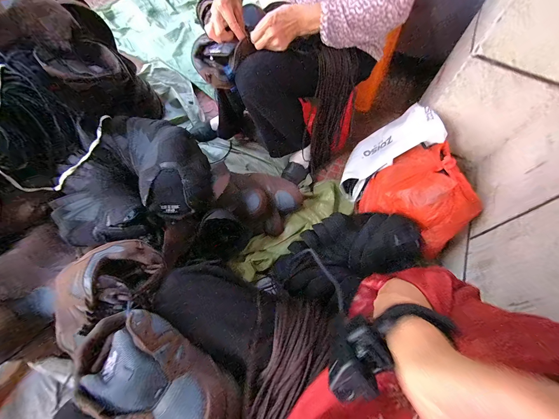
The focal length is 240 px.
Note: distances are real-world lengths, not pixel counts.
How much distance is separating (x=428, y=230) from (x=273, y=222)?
46.0 cm

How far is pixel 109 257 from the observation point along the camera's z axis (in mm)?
378

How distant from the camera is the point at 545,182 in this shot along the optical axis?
0.53 meters

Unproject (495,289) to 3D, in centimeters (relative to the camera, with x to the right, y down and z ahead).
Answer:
(47.4, 17.5, 53.2)

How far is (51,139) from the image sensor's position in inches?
23.02

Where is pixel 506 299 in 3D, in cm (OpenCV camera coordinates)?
(46.4, 18.4, 49.6)

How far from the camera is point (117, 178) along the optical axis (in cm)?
62.7

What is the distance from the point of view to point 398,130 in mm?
792

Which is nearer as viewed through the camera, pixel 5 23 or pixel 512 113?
pixel 5 23

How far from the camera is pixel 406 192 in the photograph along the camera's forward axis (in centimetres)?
68.8

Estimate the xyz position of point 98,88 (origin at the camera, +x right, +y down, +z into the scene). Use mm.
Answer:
(-505, -337, 678)

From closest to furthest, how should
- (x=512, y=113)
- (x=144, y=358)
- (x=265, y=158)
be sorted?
(x=144, y=358) → (x=512, y=113) → (x=265, y=158)

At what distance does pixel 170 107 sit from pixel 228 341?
1.04m

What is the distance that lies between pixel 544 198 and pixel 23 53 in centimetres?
120.9

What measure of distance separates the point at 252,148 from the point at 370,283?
76.6cm

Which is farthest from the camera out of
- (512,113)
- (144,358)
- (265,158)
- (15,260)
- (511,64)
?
(265,158)

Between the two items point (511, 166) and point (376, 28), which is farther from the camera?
point (511, 166)

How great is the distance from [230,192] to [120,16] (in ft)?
4.28

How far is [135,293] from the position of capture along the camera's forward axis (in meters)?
0.38

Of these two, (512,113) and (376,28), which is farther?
(512,113)

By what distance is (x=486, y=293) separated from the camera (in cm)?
54.6

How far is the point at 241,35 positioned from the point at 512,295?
0.81 meters

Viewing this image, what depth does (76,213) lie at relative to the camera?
0.59 meters
